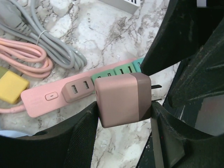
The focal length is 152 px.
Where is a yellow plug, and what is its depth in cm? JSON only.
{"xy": [5, 84], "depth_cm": 21.4}
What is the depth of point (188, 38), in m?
0.17
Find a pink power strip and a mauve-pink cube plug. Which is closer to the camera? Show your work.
Pink power strip: pixel (42, 99), depth ≈ 23.2 cm
Mauve-pink cube plug: pixel (123, 99), depth ≈ 12.3 cm
Compare the depths: 12.3 < 23.2
Closer to the camera: mauve-pink cube plug
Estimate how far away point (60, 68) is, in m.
0.28
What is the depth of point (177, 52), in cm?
16.8
